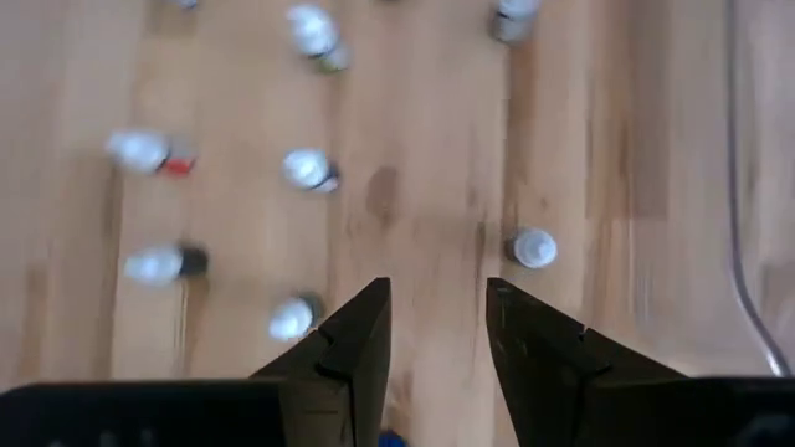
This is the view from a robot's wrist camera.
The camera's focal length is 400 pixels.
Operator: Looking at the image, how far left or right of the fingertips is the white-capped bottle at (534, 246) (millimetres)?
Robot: For the white-capped bottle at (534, 246): 47 mm right.
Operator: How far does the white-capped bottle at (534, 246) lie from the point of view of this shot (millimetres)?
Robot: 176 mm or so.
